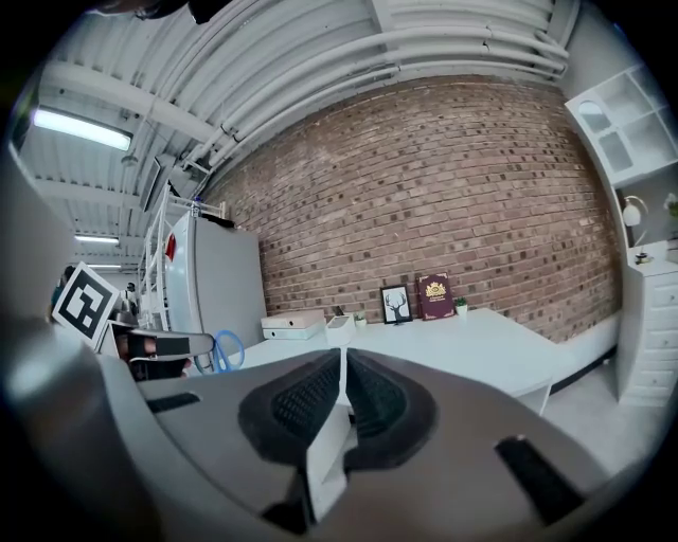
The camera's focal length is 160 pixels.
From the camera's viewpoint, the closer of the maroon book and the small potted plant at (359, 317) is the maroon book.
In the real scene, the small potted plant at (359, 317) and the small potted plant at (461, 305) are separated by fifty-three centimetres, point to point.
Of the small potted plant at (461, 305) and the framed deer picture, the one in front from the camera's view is the small potted plant.
